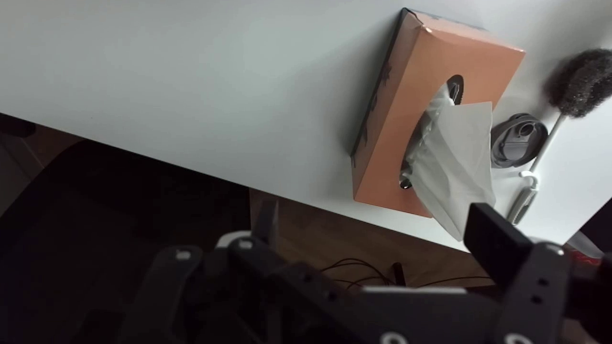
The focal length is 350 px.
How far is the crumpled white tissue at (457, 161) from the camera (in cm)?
38.9
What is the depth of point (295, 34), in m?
0.486
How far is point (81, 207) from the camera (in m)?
0.694
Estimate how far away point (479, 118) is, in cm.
34.7
